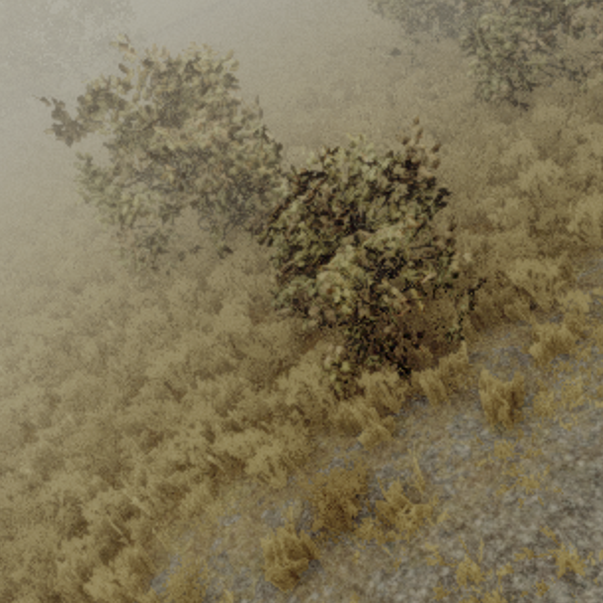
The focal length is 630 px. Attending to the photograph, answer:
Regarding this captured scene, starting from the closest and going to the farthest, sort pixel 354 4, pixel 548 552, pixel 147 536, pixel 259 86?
pixel 548 552 → pixel 147 536 → pixel 259 86 → pixel 354 4

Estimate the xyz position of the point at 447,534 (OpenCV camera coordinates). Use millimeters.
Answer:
(1200, 1898, 5277)

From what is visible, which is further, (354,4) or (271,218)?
(354,4)

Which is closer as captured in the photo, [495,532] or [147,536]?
[495,532]

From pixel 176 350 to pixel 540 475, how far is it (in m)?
4.77

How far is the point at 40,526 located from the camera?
21.4 feet

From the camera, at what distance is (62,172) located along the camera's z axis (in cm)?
2053

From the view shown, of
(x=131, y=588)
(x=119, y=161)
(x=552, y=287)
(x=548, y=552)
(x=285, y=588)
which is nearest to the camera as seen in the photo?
(x=548, y=552)

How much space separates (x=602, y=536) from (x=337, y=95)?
1330 centimetres

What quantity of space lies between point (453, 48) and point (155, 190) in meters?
9.36

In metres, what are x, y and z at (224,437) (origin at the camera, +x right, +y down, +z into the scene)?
(-0.80, 1.40, 6.67)

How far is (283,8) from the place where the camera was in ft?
100

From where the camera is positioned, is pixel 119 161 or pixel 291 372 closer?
pixel 291 372

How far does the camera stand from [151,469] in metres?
7.29

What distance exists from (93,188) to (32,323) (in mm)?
2971

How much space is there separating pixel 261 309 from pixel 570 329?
462 cm

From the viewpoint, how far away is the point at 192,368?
8.58 meters

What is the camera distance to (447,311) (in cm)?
727

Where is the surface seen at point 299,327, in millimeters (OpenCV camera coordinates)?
(-24, 310, 8112)

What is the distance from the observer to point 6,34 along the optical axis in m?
28.7

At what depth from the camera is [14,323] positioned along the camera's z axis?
1167 cm

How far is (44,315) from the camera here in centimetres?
1132

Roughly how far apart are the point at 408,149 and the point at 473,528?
12.2 feet
